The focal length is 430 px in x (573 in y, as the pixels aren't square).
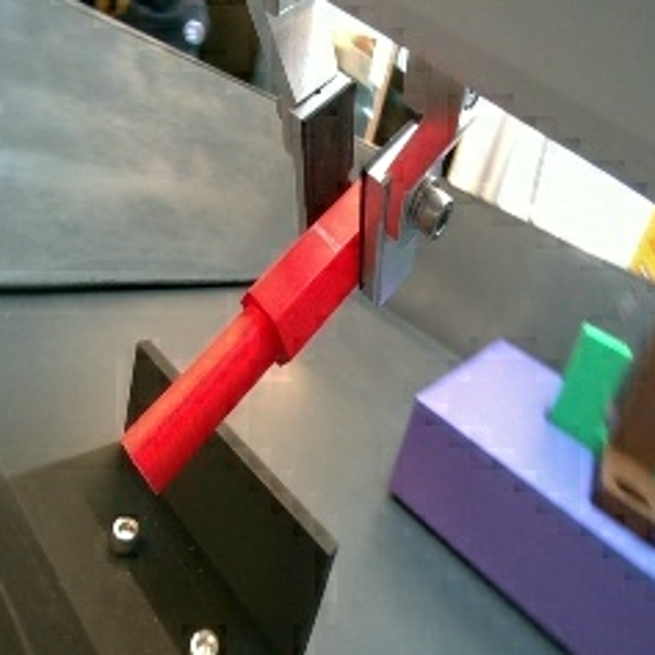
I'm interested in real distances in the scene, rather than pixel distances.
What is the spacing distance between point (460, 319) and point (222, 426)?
426mm

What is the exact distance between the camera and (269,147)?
0.56 meters

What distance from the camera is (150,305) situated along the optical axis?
0.35 metres

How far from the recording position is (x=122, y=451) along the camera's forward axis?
210 millimetres

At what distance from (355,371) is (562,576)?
8.46 inches

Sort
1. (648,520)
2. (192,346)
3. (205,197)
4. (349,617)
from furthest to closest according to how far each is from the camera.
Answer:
(205,197) > (192,346) > (648,520) > (349,617)

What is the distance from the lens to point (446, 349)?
1.800ft

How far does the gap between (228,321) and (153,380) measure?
0.19m

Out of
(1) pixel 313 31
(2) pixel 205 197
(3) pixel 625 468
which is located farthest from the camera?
(2) pixel 205 197

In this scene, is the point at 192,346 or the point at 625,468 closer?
the point at 625,468

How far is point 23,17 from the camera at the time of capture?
0.35 m

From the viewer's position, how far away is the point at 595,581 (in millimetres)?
209

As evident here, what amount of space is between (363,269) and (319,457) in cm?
15.9

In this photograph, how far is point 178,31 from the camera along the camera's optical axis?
0.51 metres

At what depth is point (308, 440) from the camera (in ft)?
0.94

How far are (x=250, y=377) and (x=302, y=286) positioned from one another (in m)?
0.03

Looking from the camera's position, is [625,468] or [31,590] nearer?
[31,590]

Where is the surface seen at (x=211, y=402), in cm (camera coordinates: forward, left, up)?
(12.3, 3.3, -1.6)

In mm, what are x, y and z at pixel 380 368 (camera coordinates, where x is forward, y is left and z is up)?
(426, -52, -31)

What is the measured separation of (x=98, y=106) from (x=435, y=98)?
363mm

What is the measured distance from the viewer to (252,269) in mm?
478

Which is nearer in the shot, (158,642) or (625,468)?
(158,642)

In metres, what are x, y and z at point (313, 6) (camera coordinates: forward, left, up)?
(0.123, 0.004, 0.068)
